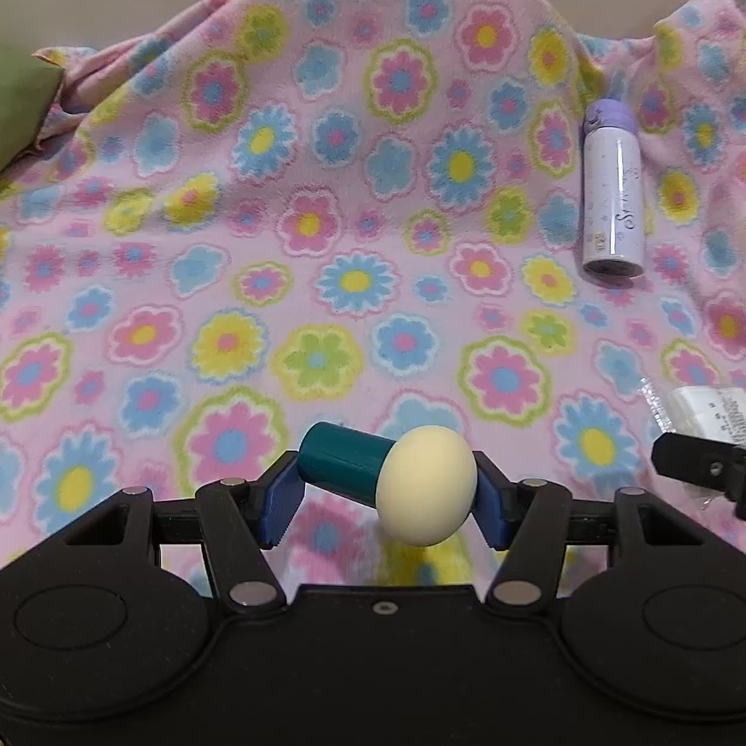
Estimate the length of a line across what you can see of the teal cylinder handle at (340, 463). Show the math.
Real size ~ 2.1 cm
Edges: (332, 492), (352, 429)
Size in pixels = sqrt((352 - 332)**2 + (492 - 429)**2) = 66 px
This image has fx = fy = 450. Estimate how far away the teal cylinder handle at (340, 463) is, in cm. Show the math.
Depth = focal length * real size / size in pixels = 450 * 2.1 / 66 = 14.3 cm
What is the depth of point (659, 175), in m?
0.40
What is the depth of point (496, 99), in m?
0.37
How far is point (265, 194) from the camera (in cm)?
38.2
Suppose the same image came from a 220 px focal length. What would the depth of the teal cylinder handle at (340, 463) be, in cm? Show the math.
Depth = focal length * real size / size in pixels = 220 * 2.1 / 66 = 7.0 cm
